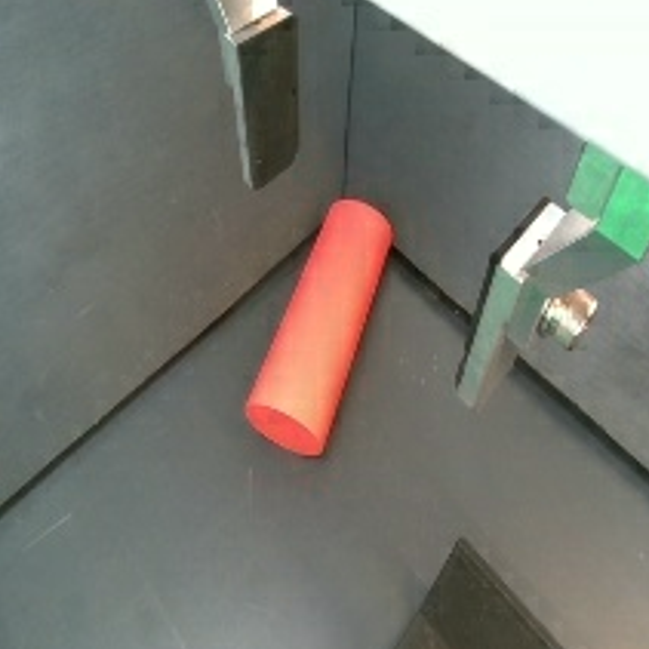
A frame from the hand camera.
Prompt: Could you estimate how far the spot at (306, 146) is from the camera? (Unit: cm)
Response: 39.5

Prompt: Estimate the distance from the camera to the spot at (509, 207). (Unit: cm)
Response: 34.3

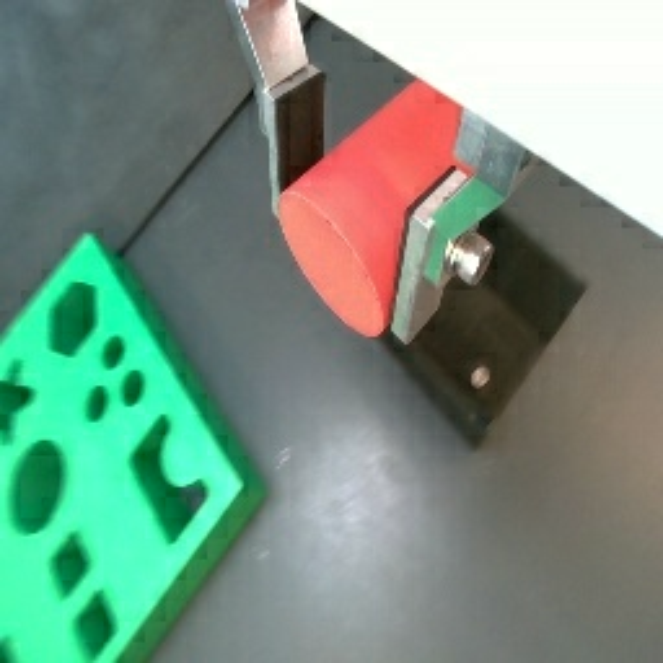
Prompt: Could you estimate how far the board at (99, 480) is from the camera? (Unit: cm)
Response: 29.3

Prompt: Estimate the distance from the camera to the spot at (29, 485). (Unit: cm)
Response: 32.5

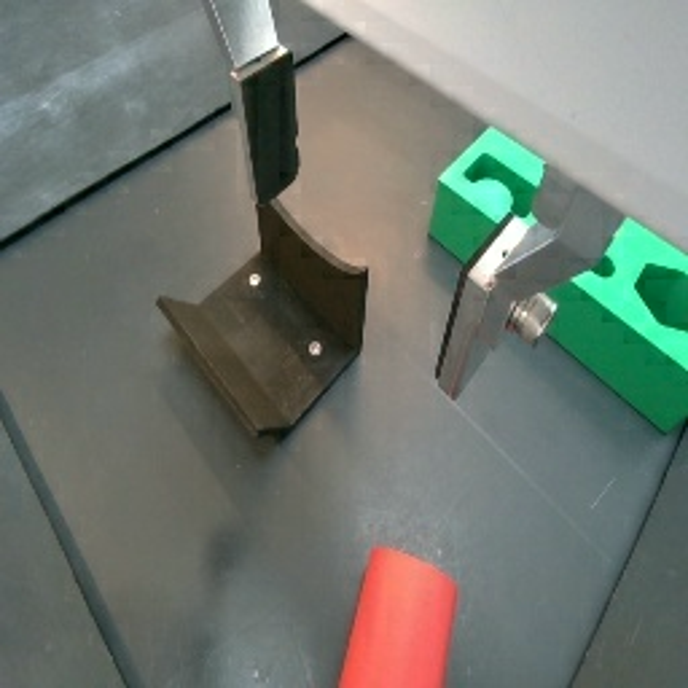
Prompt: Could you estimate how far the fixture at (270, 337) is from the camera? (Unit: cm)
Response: 34.1

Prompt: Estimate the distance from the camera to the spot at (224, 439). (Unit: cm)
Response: 30.9

